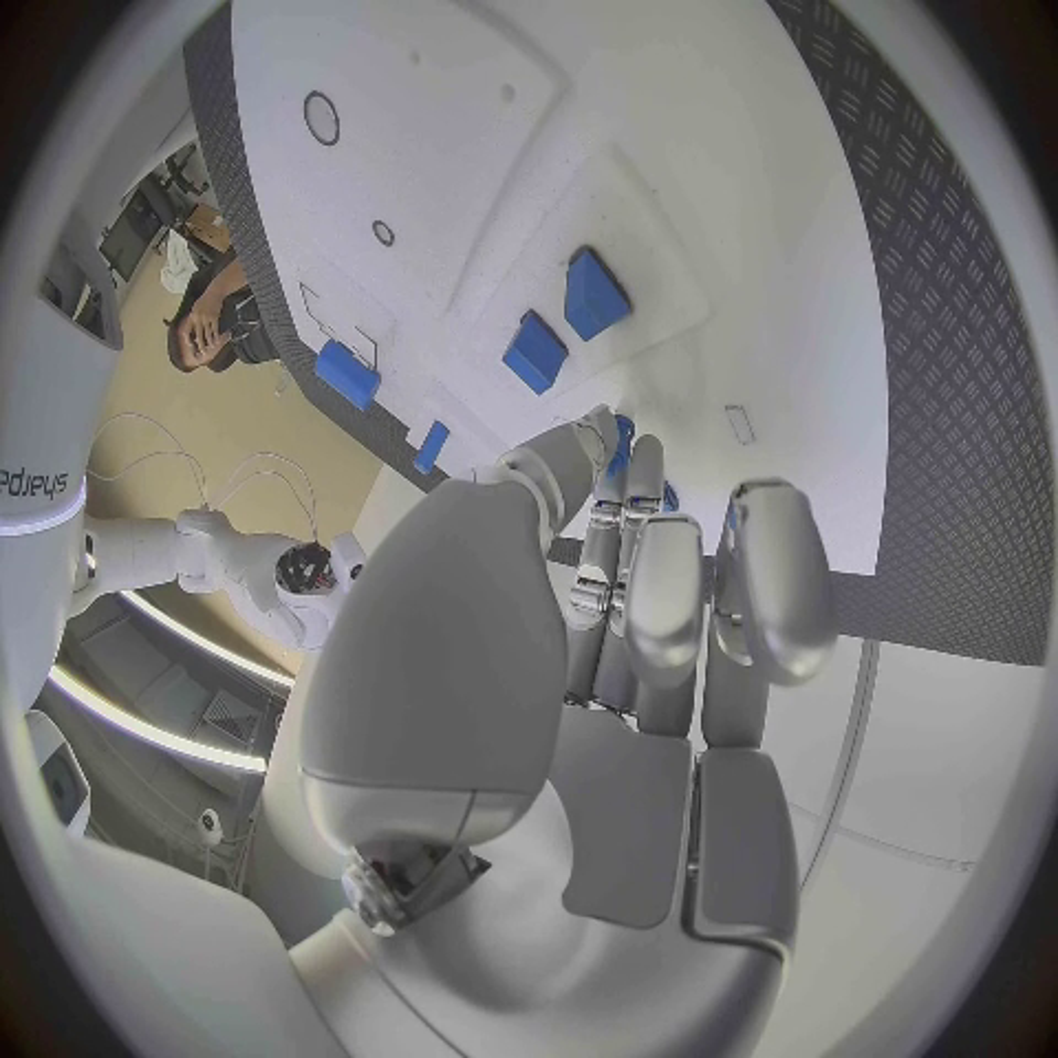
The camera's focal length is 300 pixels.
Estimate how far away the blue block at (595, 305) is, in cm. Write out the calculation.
True span ≈ 2.1 cm
Endpoints: (569, 268), (610, 326)
Span in pixels = √((610 − 569)² + (326 − 268)²) = 71 px
Depth = focal length × true span / span in pixels = 300 × 2.1 / 71 = 8.9 cm
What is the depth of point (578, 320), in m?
0.083
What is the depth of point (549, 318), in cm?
10.8
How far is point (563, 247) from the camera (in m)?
0.082
